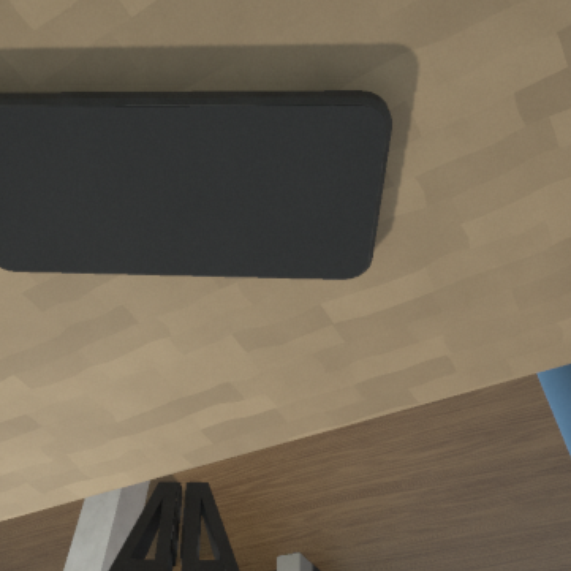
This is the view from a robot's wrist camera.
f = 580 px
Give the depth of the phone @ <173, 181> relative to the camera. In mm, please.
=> 192 mm
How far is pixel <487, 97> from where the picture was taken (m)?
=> 0.182 m
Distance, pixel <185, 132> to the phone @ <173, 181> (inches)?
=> 0.7 in
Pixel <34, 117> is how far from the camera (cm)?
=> 17.7 cm
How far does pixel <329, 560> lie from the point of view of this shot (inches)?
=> 82.2 in
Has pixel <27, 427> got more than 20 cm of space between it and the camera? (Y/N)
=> Y
